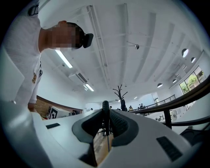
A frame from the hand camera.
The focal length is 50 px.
### Need the farther of pixel 64,84 and pixel 74,113 from the camera.
Pixel 64,84.

### pixel 128,106 or pixel 142,74 nearer to camera
Pixel 142,74.

### Quick one: depth of pixel 64,107? Use metres.
Approximately 2.72 m.

### Please identify which of pixel 138,55 and pixel 74,101 is nearest the camera.
Pixel 138,55.

### How far is pixel 64,107 from pixel 128,106? Use metres.
Approximately 6.07 m.

